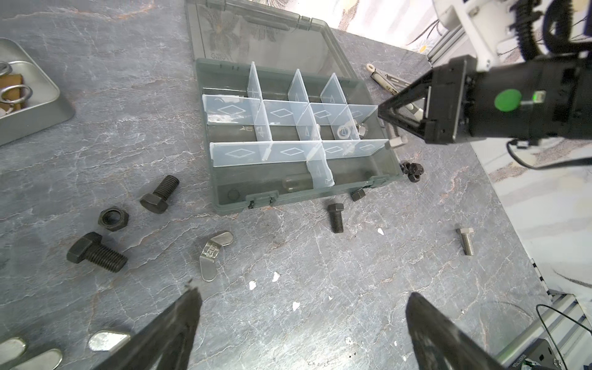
For alignment with the wing nut at [211, 253], the direction of travel is left.
For the fingertips to be even with the wing nut at [211, 253], the arm must advance 11.0 cm.
Measured at the fingertips, my distance to the black nut at [113, 219] is 23.2 cm.
